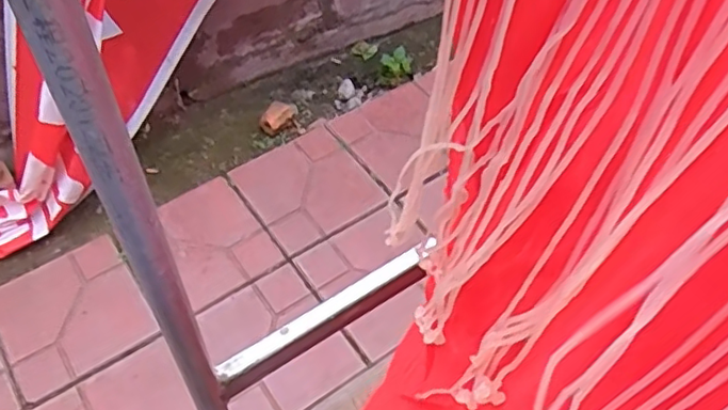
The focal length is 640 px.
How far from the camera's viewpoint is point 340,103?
1.81 meters

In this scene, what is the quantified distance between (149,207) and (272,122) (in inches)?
53.92

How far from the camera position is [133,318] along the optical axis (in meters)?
1.33

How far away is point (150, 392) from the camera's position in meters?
1.25

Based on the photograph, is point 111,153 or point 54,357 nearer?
point 111,153

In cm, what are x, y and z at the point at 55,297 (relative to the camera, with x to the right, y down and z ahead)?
(-67.7, 20.3, 135.5)

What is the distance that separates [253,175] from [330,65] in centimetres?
47.6

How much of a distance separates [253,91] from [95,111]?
1.54m

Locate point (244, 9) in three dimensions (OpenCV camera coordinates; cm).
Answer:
(-31.8, -52.0, 166.2)

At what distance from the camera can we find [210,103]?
68.42 inches

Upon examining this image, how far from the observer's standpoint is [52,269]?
4.557ft

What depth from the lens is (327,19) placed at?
1836 mm

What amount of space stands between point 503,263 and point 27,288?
137.9 centimetres

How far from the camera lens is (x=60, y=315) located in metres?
1.33

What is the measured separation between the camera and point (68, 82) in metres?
0.27

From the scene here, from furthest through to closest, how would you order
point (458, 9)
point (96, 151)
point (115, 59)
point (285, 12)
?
1. point (285, 12)
2. point (115, 59)
3. point (96, 151)
4. point (458, 9)

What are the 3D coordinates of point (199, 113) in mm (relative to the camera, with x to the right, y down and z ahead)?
(-452, -250, 1716)

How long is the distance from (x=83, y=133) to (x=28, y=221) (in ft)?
4.25

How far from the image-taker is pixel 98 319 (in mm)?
1337

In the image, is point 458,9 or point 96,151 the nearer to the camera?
point 458,9

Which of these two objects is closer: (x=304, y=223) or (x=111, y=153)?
(x=111, y=153)

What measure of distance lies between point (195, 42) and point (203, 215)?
0.45m

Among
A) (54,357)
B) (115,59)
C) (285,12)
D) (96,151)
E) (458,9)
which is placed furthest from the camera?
(285,12)
